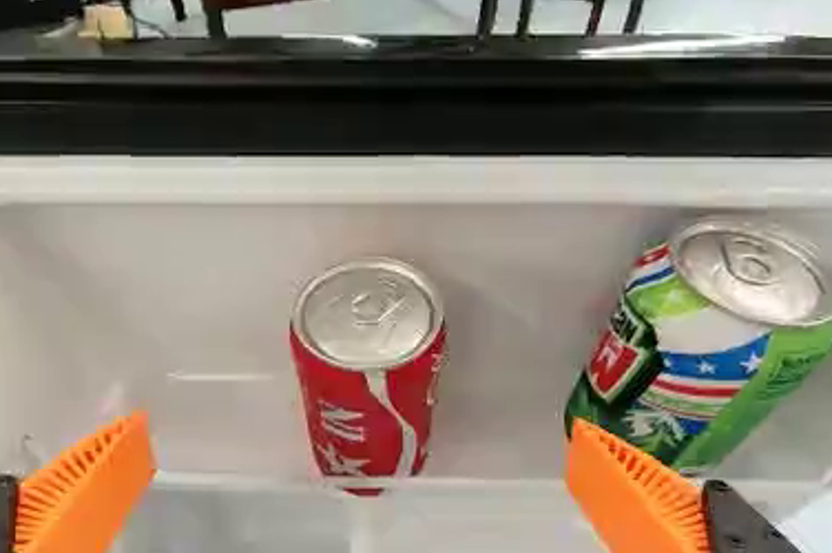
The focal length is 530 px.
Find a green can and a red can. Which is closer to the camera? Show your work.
Green can: pixel (729, 308), depth ≈ 16.3 cm
Red can: pixel (370, 324), depth ≈ 18.5 cm
Comparison: 16.3 < 18.5
Closer: green can
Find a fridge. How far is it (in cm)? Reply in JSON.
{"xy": [100, 226], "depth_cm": 21.0}
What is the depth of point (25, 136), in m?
0.178
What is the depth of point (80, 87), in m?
0.166
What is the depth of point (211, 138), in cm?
17.6
